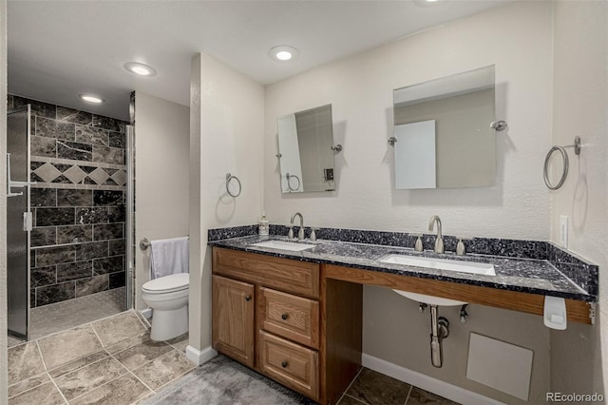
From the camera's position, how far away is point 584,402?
3.17 ft

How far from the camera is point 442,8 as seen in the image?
1511 millimetres

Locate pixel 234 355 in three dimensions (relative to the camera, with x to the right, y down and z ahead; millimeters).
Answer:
(-505, 1103, 1886)

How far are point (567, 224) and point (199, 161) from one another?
7.04 ft

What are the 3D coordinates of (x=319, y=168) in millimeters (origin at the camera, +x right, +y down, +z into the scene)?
(130, -280, 2164)

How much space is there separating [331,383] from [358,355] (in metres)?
0.40

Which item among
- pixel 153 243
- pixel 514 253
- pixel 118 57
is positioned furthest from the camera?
pixel 153 243

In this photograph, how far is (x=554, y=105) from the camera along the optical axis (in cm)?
133

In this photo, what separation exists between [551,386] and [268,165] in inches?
93.1

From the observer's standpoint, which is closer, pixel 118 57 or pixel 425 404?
pixel 425 404

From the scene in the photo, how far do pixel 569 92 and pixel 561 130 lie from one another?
17 cm

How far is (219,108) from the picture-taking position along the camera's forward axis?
6.91 ft

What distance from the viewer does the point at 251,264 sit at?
177 centimetres

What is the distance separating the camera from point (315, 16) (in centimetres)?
159

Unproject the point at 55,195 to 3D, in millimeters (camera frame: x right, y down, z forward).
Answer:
(-2840, -81, 2980)

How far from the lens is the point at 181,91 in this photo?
8.85ft

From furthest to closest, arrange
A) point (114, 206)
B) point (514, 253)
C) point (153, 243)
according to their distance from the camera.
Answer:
point (114, 206), point (153, 243), point (514, 253)

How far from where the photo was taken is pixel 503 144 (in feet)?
4.83

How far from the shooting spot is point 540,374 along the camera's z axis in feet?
4.48

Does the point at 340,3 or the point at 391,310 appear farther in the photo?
the point at 391,310

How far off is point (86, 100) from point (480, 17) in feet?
12.0

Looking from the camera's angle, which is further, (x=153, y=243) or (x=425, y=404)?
(x=153, y=243)

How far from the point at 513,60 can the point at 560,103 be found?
15.1 inches
